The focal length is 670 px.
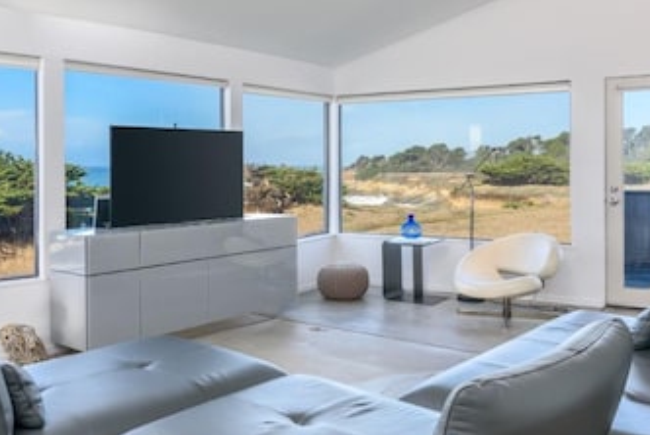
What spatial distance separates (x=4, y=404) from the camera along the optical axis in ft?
6.79

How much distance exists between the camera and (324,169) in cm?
712

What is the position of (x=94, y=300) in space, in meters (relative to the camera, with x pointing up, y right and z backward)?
(-0.52, -1.45, -4.32)

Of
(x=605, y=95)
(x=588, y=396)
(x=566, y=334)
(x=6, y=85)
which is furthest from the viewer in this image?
(x=605, y=95)

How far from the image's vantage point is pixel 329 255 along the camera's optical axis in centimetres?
706

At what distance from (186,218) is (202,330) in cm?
90

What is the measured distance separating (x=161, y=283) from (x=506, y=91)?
3.44 meters

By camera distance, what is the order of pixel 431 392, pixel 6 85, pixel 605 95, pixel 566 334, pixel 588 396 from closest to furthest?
pixel 588 396 < pixel 431 392 < pixel 566 334 < pixel 6 85 < pixel 605 95

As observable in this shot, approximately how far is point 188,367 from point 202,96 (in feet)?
11.0

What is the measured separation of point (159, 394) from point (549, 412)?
1.60 m

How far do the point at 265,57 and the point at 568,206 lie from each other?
3.02 m

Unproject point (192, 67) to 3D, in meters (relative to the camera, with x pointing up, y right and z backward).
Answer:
(1.25, -1.09, -5.48)

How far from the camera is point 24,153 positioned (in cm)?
454

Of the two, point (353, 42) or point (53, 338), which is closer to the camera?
point (53, 338)

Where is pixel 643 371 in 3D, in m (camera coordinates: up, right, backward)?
(-0.62, 1.30, -2.76)

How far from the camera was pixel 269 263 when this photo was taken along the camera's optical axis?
218 inches

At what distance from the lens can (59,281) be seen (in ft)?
14.8

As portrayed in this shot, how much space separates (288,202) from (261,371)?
12.7ft

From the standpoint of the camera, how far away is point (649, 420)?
2284 millimetres

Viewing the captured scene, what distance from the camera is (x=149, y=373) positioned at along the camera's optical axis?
9.04 ft

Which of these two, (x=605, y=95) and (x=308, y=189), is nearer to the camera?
(x=605, y=95)

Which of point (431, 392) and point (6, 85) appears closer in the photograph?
point (431, 392)

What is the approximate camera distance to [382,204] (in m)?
6.97
